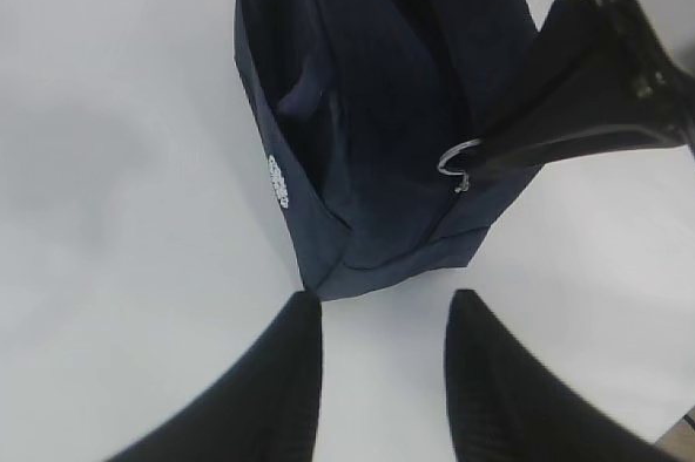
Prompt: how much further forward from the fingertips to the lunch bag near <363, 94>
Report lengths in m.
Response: 0.138 m.

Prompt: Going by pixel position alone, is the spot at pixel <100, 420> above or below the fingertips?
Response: Below.

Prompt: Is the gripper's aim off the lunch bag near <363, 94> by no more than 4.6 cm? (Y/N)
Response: Y.

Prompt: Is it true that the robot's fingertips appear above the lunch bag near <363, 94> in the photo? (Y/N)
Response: N.

